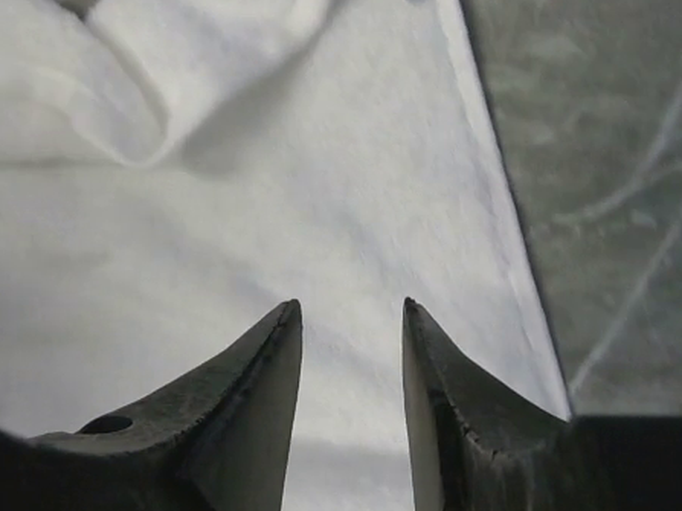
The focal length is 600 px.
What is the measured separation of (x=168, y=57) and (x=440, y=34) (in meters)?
0.129

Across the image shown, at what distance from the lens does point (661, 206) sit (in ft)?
0.734

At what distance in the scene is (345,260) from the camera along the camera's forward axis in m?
0.270

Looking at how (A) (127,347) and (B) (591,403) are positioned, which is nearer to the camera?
(B) (591,403)

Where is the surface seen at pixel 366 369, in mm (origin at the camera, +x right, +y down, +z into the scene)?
(12, 52, 273)

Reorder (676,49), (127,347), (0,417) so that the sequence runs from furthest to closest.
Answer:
1. (0,417)
2. (127,347)
3. (676,49)

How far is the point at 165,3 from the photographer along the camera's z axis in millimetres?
284

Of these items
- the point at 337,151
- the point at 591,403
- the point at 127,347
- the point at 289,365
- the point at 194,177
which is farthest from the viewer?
the point at 127,347

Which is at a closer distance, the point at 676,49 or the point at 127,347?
the point at 676,49

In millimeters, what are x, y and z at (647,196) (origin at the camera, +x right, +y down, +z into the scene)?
(119, -23, 225)

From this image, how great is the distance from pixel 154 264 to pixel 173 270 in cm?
1.1

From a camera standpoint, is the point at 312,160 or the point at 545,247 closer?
the point at 545,247

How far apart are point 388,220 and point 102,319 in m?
0.164

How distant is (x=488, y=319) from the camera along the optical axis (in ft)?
0.825

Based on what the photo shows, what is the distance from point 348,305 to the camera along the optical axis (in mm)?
272

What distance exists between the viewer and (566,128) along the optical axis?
23.2 cm

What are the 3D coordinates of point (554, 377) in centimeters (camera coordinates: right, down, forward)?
(8.9, 5.1, 24.5)

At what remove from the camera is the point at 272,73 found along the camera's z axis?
272 millimetres

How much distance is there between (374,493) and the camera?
27.9cm

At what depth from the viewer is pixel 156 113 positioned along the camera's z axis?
28.9cm

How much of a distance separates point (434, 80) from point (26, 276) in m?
0.243

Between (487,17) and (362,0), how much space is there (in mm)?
54

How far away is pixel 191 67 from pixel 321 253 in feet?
0.350
